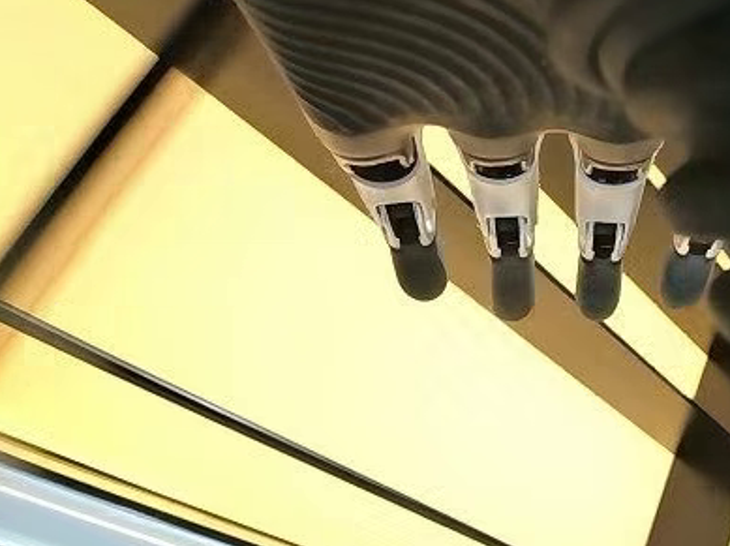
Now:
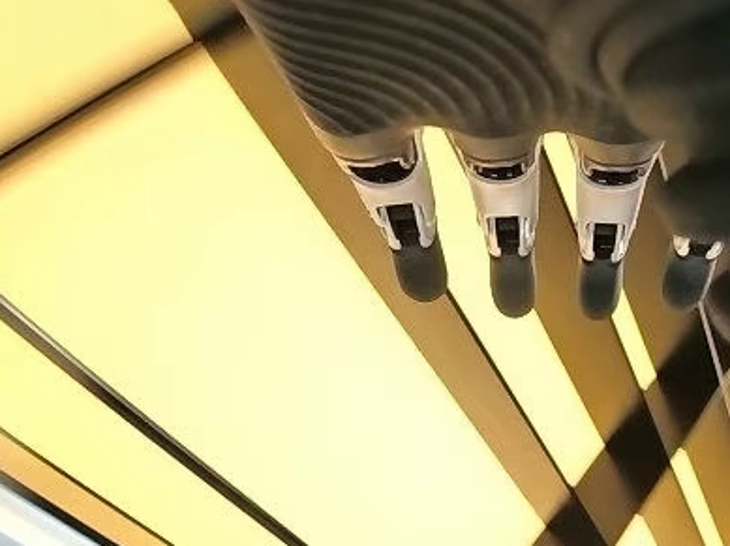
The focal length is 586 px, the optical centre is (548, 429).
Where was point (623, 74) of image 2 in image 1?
on the gripper
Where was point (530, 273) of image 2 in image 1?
on the gripper
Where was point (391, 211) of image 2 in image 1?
on the gripper
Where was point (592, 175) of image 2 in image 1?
on the gripper
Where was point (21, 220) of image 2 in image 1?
[131, 314]
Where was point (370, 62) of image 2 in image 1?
on the gripper
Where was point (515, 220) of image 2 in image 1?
on the gripper
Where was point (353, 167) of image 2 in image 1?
on the gripper
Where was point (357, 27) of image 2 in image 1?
on the gripper
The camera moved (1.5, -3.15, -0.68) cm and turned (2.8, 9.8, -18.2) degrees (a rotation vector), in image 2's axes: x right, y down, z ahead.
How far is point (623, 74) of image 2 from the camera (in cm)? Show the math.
Match in image 1: it moves with the camera, so can't triangulate
Estimated depth ≈ 6.3 cm
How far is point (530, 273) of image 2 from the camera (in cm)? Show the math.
Match in image 1: it moves with the camera, so can't triangulate
Estimated depth ≈ 17.9 cm
